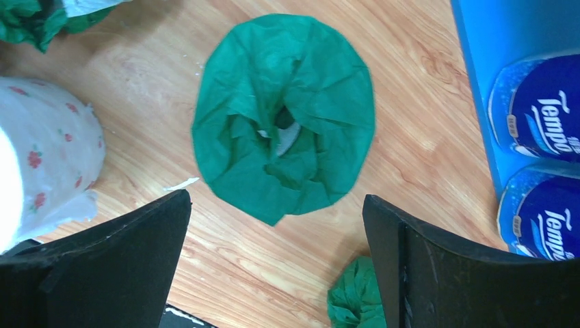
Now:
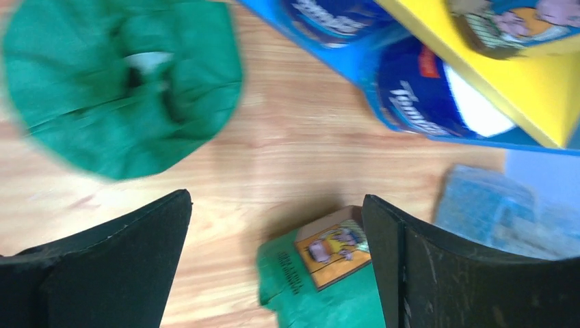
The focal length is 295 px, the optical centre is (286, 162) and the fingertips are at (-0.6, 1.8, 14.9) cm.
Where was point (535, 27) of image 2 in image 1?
out of view
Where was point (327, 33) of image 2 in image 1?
[535, 140]
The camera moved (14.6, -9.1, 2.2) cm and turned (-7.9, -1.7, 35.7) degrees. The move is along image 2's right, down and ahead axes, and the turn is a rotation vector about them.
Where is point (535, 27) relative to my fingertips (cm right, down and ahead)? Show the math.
Same point in image 1: out of view, so can't triangulate
Depth by eye ≈ 14.4 cm
Right of the camera ≈ 12.3 cm
Down from the camera ≈ -6.7 cm
Offset = (right, down, depth) − fingertips = (12.3, -6.7, 14.4) − (-0.6, 1.8, 14.9) = (12.9, -8.5, -0.5) cm
Would the fingertips close on that exact spot? no
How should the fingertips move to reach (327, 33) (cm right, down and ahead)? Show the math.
Same point in image 1: (535, 140)
Lens distortion: small
Without the rotation = (535, 140) rotated by (7.9, 1.7, -35.7) degrees = (487, -57)
Shift in x = 487 − 327 = 160 px
Pixels from centre = 487 − 286 = 201 px
Depth = (focal length × move right − pixels from centre × move ahead) ÷ shift = (295 × 14.6 − 201 × 2.2) ÷ 160 = (4307 − 442.2) ÷ 160 = 3864.8 ÷ 160 = 24.2 cm
Right of the camera = (x − centre x) × depth ÷ focal length = (327 − 286) × 24.2 ÷ 295 = 3.4 cm
Down from the camera = (y − centre y) × depth ÷ focal length = (33 − 162) × 24.2 ÷ 295 = -10.6 cm
Offset = (right, down, depth) − fingertips = (3.4, -10.6, 24.2) − (-0.6, 1.8, 14.9) = (4.0, -12.4, 9.3) cm
Would the fingertips close on that exact spot? no
